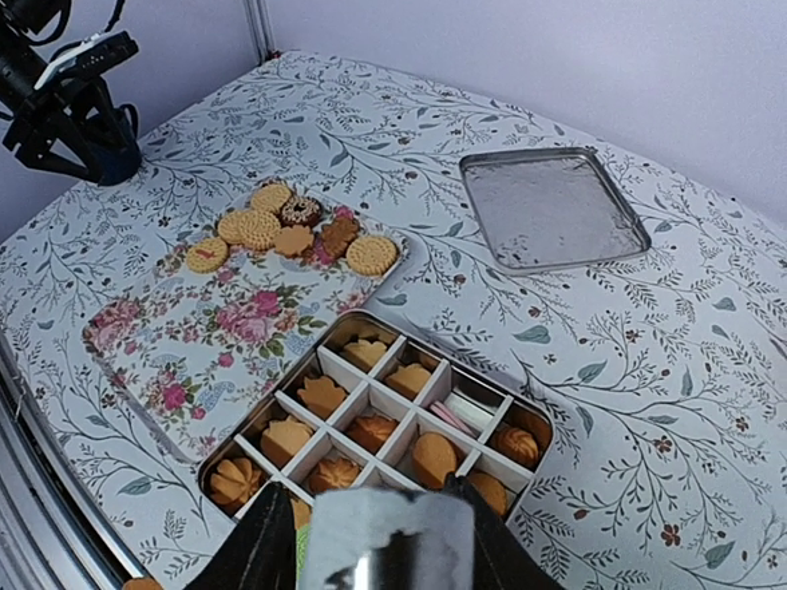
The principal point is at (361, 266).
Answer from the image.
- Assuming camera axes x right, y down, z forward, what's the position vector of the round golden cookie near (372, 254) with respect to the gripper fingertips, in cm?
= (1.0, -6.3, 34.3)
